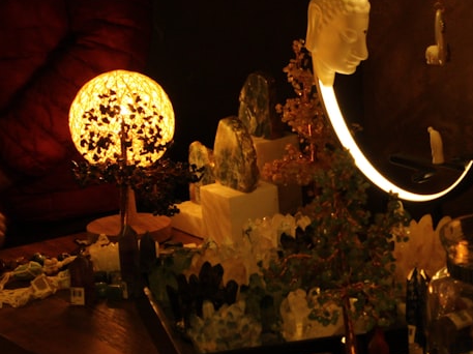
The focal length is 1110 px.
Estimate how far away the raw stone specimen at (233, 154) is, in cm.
269.3
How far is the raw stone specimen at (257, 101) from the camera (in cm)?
289.5
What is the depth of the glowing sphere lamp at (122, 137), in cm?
258.4
